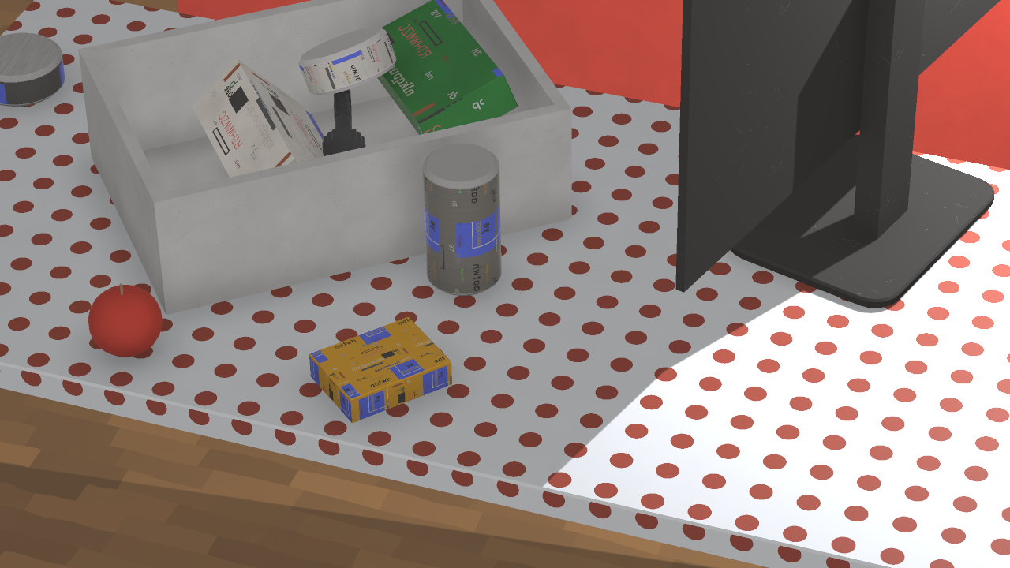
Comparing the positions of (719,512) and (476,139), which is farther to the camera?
(476,139)

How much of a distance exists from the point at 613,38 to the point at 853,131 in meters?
0.646

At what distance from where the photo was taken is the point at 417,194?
2559 mm

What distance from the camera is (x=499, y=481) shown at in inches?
92.77

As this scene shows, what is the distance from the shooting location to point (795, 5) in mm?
2345

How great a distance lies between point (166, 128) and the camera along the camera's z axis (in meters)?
2.727

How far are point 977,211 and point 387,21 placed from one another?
0.580 metres

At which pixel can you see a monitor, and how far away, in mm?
[794,117], 2417 mm

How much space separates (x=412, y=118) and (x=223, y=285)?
0.775ft

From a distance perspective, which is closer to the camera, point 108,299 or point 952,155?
point 108,299

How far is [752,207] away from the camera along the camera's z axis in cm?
241.1

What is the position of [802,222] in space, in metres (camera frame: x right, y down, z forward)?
(0.267, -0.056, 2.612)

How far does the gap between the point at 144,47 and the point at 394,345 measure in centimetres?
41.6

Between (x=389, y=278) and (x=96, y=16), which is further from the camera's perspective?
(x=96, y=16)

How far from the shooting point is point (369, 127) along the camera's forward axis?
2.757 metres

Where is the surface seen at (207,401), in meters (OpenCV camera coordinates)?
(-0.249, 0.099, 2.438)

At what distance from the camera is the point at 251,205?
8.203 feet

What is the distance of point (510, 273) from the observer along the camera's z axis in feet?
8.447

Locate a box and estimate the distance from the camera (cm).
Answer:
(443, 72), 263.5 cm
